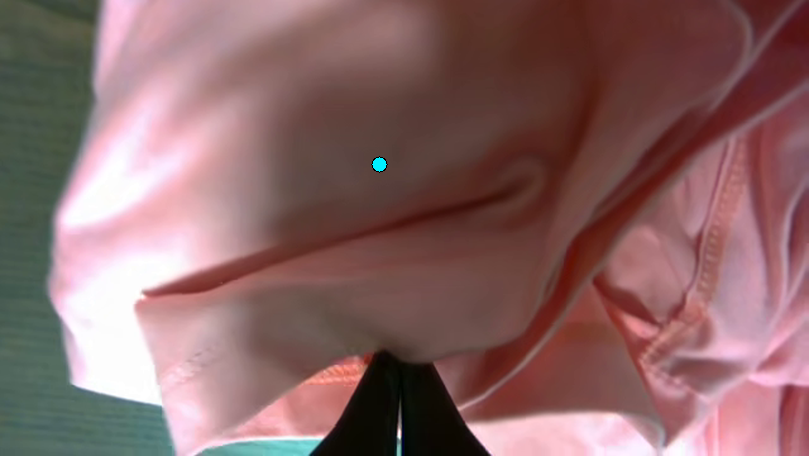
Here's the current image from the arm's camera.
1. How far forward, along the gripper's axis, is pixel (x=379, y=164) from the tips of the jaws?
0.023 m.
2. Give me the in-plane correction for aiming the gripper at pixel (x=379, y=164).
Left by 0.005 m, up by 0.043 m.
